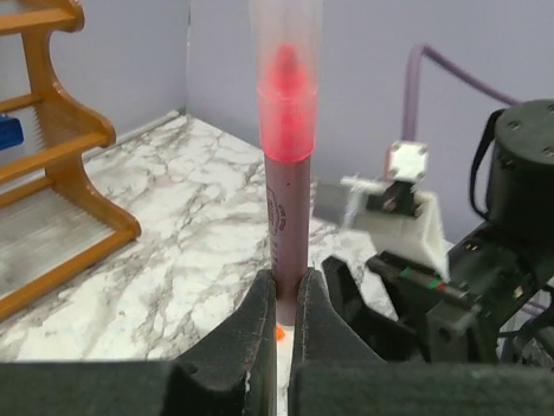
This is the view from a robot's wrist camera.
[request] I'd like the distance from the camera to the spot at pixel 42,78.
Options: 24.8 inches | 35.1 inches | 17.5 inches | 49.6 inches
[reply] 24.8 inches
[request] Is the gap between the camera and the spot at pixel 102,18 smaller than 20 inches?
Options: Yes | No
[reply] No
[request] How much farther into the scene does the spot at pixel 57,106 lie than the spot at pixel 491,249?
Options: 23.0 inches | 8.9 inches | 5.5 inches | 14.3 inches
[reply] 14.3 inches
